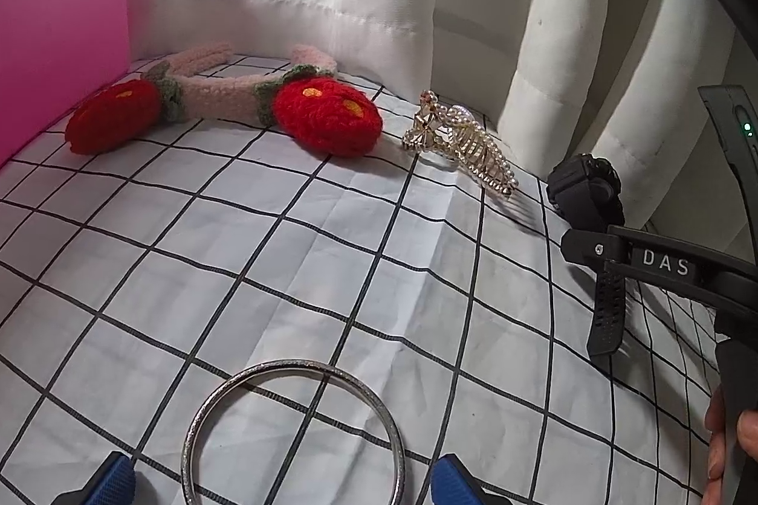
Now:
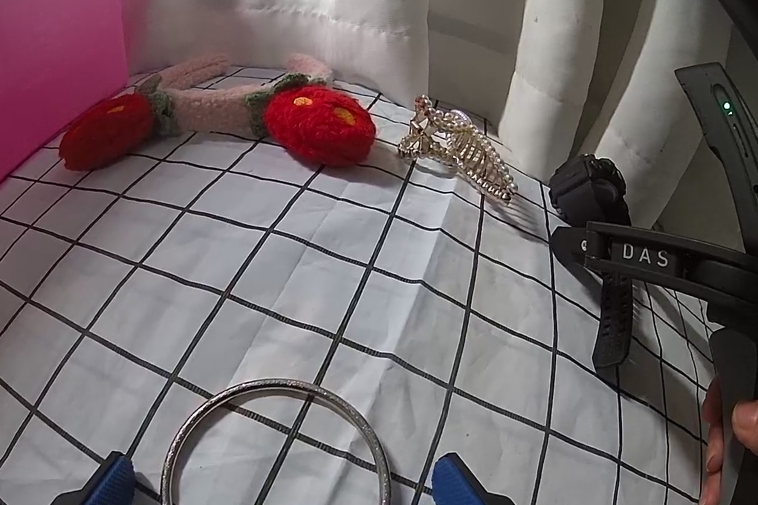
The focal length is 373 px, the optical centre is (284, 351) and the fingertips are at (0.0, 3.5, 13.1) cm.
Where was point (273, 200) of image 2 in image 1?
[283, 187]
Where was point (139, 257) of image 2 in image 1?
[150, 241]
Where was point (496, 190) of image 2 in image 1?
[497, 185]
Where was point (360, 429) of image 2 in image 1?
[374, 407]
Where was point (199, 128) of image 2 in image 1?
[206, 115]
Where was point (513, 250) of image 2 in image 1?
[512, 242]
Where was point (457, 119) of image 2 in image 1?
[461, 115]
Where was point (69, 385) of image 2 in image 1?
[82, 367]
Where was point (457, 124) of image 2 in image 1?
[461, 119]
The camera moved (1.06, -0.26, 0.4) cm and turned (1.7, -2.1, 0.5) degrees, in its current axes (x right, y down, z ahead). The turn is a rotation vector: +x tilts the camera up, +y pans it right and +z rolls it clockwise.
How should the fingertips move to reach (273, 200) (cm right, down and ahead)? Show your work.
In image 1: (283, 187)
Lens distortion: small
Corrected for the turn = (283, 187) rotated by (-1.7, 2.1, -0.5) degrees = (295, 200)
Disparity in x = 295 - 273 = 22 px
Pixels from centre = 295 - 284 = 11 px
Depth = (focal length * move right - pixels from centre * move ahead) / disparity = (373 * 1.06 - 11 * 0.4) / 22 = (395.38 - 4.4) / 22 = 390.98 / 22 = 17.8 cm
Right of the camera ~ -0.6 cm
Down from the camera ~ -7.7 cm
From the fingertips = (right, down, depth) - fingertips = (-0.6, -7.7, 17.8) - (0.0, 3.5, 13.1) = (-0.6, -11.2, 4.7) cm
Between the fingers? no
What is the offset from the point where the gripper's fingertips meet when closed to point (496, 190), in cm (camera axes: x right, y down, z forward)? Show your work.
In image 1: (497, 185)
Lens distortion: too large to triangulate
Depth by eye ~ 16.7 cm
Right of the camera ~ 11.7 cm
Down from the camera ~ -8.9 cm
From the fingertips = (right, down, depth) - fingertips = (11.7, -8.9, 16.7) - (0.0, 3.5, 13.1) = (11.7, -12.4, 3.6) cm
Between the fingers? no
